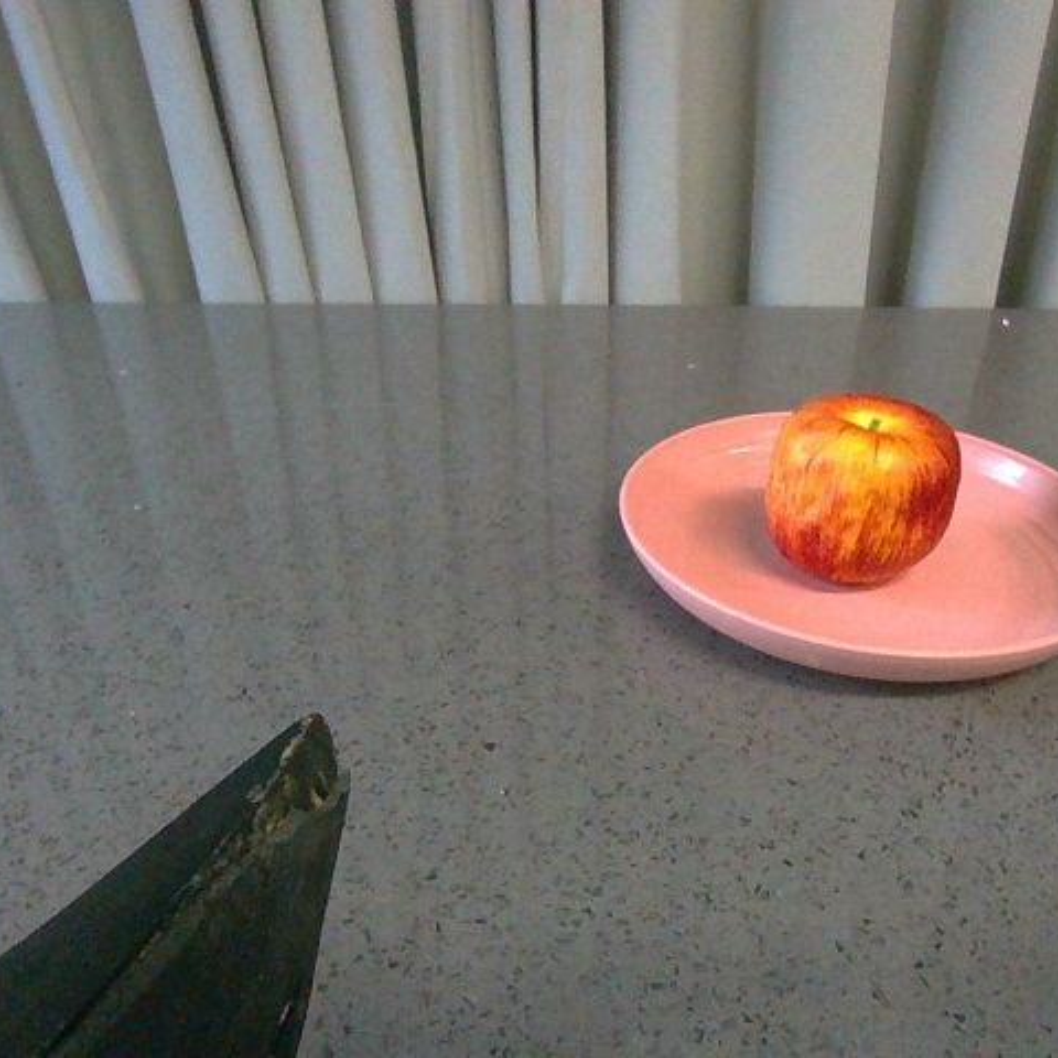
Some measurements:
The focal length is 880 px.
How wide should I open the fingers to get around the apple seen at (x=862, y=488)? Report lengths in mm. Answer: 66mm.
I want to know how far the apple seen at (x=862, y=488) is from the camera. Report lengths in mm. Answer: 303mm.
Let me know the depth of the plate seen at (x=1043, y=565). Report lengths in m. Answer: 0.348m.
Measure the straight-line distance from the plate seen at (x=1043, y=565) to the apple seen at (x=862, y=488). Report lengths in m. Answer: 0.100m.
